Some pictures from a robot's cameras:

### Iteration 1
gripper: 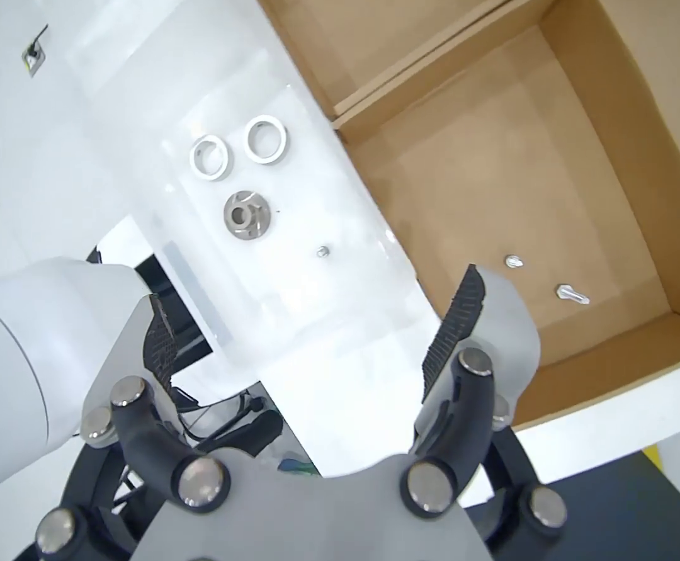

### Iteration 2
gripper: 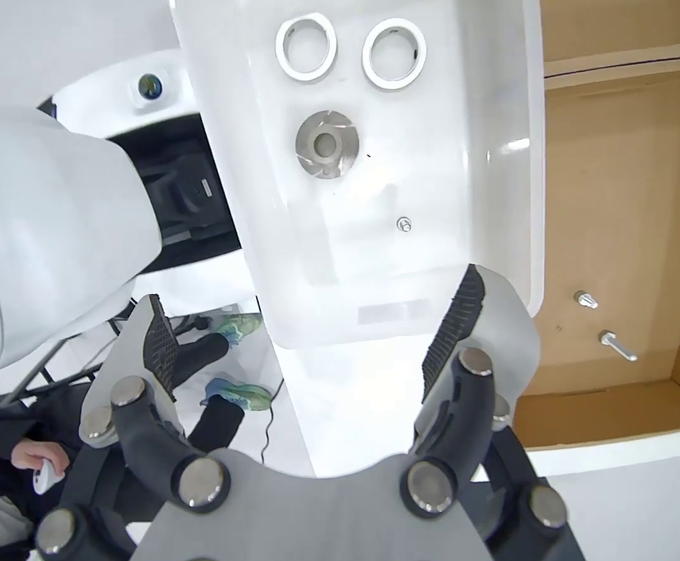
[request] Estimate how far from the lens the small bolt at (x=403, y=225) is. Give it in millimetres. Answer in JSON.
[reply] {"value_mm": 293}
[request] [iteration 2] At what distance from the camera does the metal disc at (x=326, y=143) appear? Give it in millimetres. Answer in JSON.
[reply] {"value_mm": 251}
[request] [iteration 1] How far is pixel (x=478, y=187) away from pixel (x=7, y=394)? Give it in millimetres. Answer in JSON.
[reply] {"value_mm": 506}
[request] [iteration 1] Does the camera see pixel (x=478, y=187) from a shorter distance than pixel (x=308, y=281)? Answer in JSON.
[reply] {"value": true}
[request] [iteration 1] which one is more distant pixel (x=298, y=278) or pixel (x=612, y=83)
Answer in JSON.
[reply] {"value": "pixel (x=298, y=278)"}
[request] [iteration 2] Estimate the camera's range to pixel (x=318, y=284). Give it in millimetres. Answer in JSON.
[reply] {"value_mm": 325}
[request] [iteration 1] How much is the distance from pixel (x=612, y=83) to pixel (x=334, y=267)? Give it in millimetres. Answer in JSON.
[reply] {"value_mm": 292}
